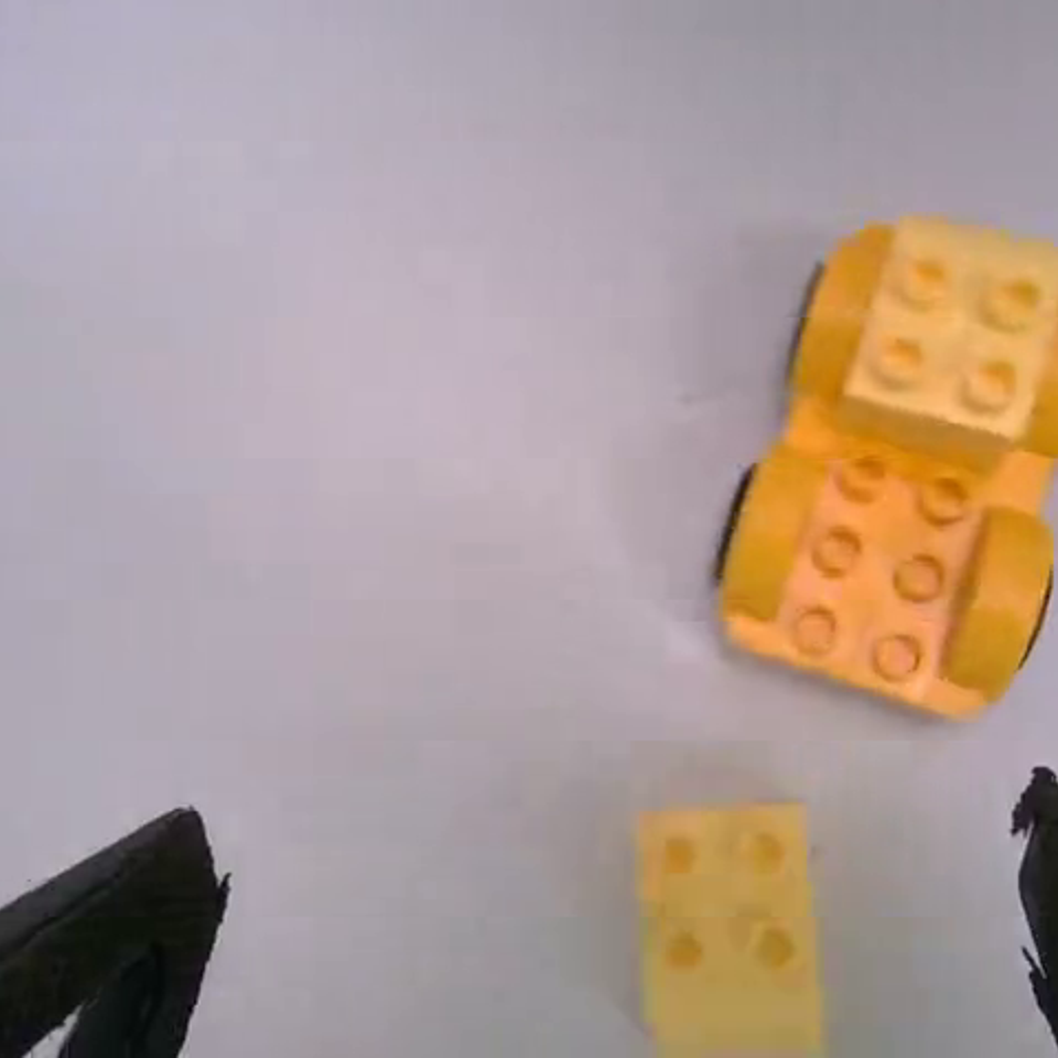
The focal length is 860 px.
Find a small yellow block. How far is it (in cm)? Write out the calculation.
Position in the image: (730, 937)
Edges: (640, 936), (816, 928)
Span in the image = √((816 - 640)² + (936 - 928)²) = 176 px
Real span ≈ 3.1 cm
Depth = focal length × real span / span in the image = 860 × 3.1 / 176 = 15.1 cm
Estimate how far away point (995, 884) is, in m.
0.090
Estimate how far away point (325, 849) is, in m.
0.191
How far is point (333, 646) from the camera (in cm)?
20.1
